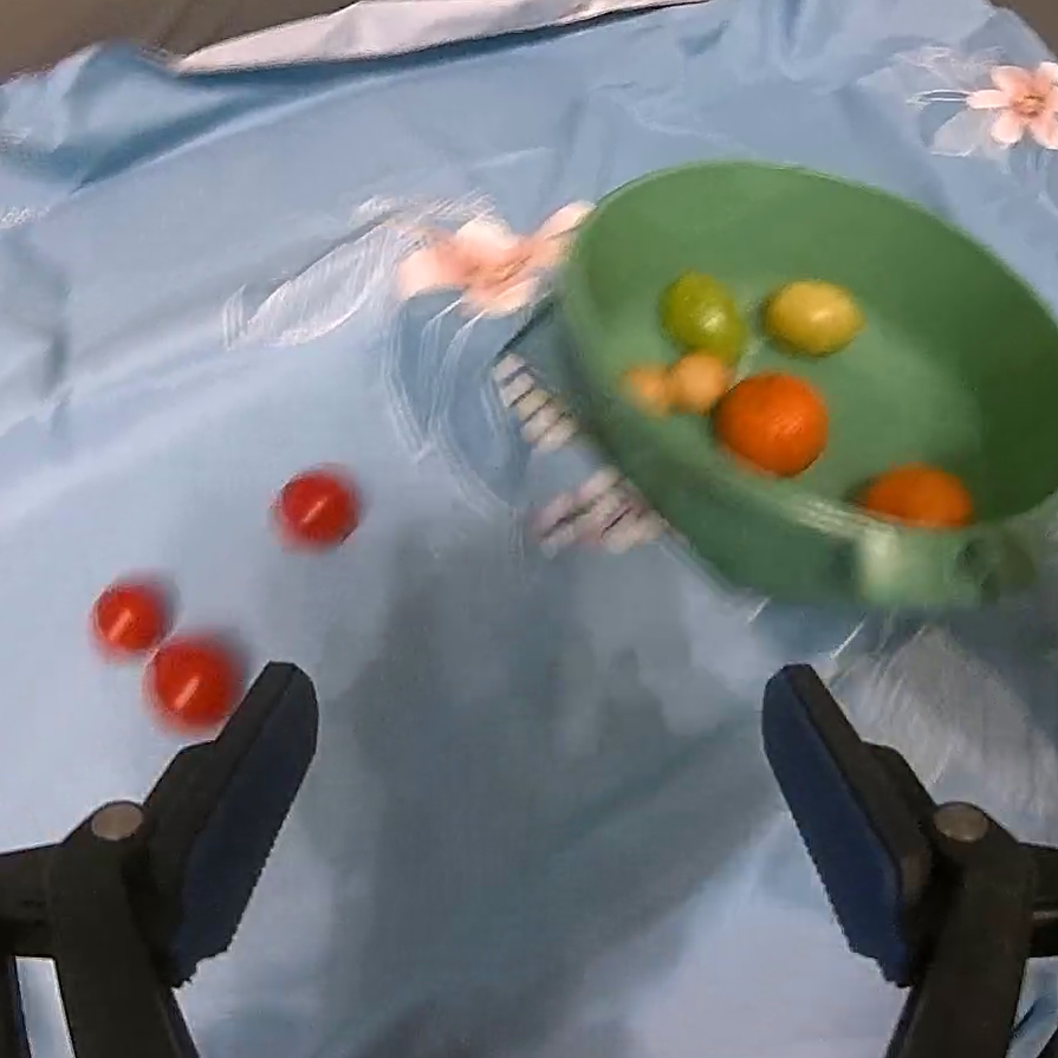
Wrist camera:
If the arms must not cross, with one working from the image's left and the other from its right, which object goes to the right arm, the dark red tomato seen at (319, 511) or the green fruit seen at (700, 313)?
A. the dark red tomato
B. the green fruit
B.

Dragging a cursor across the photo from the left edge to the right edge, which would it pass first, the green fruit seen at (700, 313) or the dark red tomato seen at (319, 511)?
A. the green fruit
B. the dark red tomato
B.

